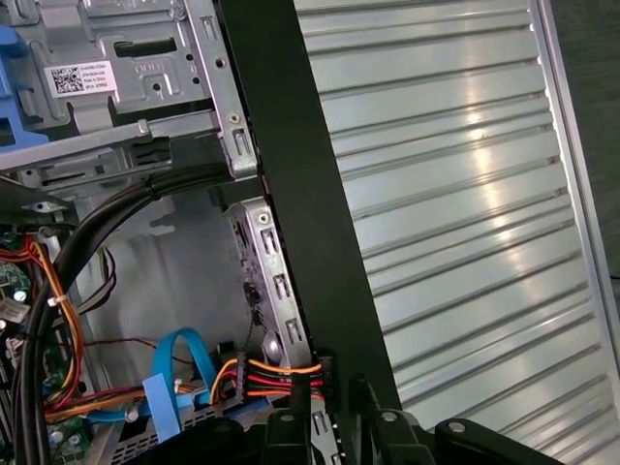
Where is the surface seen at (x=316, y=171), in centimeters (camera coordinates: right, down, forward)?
(0.3, -3.1, 18.1)

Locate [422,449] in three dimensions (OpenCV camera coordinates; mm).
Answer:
(28, 52, 93)

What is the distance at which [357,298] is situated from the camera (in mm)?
186

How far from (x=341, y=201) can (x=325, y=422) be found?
10.7cm

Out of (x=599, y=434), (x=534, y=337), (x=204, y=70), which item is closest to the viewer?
(x=204, y=70)

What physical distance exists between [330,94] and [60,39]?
0.259m

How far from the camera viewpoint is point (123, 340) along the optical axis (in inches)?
12.26

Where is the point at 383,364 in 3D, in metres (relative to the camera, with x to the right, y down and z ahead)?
(0.036, 0.063, 0.189)

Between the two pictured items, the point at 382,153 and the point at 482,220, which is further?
the point at 482,220

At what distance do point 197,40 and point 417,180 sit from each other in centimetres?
28.6

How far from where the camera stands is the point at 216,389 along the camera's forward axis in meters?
0.213

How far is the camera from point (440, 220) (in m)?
0.411

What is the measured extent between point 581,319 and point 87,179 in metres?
0.548

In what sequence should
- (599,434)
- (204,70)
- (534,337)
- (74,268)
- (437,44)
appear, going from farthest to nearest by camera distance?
(599,434) → (534,337) → (437,44) → (74,268) → (204,70)

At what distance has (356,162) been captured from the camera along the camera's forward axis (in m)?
0.383

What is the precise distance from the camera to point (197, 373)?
308 mm

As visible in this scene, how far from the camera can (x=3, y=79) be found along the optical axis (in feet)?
0.476

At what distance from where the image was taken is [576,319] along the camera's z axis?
470 mm

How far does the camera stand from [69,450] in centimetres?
27.3

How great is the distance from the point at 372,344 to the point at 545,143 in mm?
408

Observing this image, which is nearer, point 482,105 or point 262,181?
point 262,181
